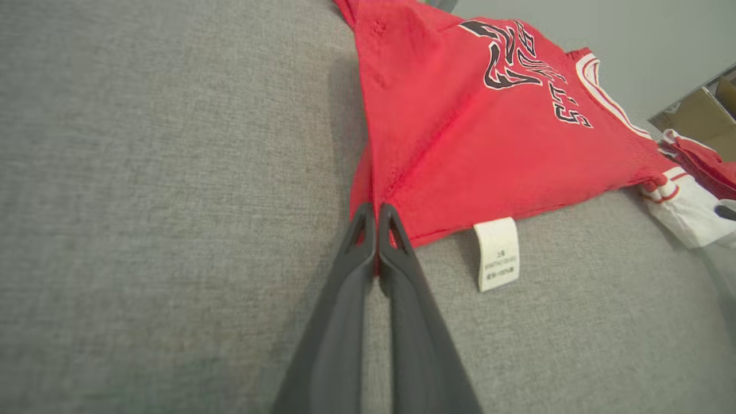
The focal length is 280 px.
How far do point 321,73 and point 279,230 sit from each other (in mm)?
96

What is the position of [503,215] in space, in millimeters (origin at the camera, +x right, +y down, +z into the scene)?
(74, 9, 151)

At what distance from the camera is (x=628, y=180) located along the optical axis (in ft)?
0.742

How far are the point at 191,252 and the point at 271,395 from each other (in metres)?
0.050

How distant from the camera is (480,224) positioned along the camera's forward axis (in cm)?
13.4

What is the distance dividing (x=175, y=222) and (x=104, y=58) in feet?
0.263

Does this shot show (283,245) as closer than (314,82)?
Yes

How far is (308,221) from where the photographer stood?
4.33 inches

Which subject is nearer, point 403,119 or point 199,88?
point 199,88

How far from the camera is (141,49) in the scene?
118 millimetres

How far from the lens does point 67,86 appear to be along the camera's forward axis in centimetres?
9.8

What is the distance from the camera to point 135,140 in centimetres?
9.9

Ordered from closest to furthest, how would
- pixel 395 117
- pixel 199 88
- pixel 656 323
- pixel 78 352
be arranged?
pixel 78 352, pixel 199 88, pixel 395 117, pixel 656 323

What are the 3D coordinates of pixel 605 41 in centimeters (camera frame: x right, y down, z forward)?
(58.3, -38.4, 64.9)

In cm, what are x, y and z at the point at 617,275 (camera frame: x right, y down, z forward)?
(16.3, 4.9, 17.5)

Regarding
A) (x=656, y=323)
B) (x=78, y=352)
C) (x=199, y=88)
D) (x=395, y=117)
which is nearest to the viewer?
(x=78, y=352)

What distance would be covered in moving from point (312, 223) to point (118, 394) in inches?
2.85

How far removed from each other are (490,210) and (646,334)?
133 millimetres

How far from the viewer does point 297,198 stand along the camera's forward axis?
113 millimetres

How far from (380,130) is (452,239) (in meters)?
0.063

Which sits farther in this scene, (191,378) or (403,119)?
(403,119)

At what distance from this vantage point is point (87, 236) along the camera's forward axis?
0.264ft

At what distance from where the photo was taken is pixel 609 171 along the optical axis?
0.211 m
